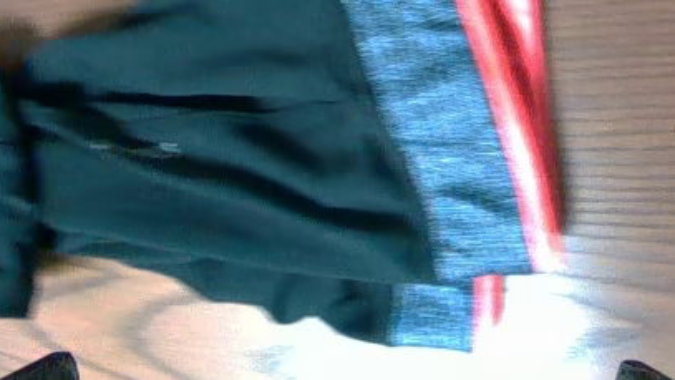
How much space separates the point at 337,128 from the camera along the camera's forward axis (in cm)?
23.1

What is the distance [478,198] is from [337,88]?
73 mm

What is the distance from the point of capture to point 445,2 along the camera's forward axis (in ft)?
0.651

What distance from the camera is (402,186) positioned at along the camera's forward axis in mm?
222

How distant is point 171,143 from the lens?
251 millimetres

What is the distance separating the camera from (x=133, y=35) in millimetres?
253

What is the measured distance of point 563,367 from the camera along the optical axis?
9.27 inches

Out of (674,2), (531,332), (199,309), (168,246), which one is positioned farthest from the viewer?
(199,309)

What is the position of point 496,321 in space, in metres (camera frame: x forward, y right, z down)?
(0.239, 0.072, 0.059)

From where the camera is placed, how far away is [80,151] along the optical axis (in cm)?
27.2

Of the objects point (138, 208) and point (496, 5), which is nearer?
point (496, 5)

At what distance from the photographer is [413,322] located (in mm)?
241

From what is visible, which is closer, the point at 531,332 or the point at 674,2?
the point at 674,2

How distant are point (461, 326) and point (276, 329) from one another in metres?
0.103

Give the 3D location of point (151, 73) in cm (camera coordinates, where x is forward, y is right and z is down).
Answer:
(25.4, -8.7, -5.4)

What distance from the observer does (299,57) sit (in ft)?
0.759

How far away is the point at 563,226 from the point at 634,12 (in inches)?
3.33

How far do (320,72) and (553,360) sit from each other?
0.163 meters

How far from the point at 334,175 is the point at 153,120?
0.306 ft

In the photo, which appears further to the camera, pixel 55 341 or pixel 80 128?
pixel 55 341

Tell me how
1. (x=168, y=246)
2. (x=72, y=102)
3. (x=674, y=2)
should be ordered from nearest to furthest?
(x=674, y=2)
(x=168, y=246)
(x=72, y=102)

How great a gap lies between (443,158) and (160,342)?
0.213 m

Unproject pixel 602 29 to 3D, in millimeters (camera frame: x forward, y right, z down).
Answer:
(196, 97, -59)
